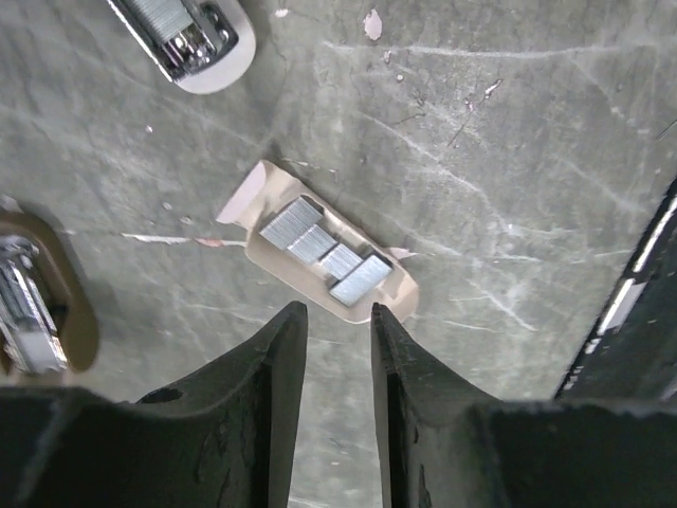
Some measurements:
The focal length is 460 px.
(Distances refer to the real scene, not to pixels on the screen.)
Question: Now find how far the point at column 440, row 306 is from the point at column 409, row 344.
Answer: approx. 4.4 inches

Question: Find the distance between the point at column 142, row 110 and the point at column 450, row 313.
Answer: approx. 6.0 inches

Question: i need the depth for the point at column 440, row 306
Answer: approx. 8.3 inches

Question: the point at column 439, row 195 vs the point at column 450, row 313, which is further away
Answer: the point at column 450, row 313

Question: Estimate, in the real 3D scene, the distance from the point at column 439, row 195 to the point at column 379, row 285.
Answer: approx. 1.8 inches

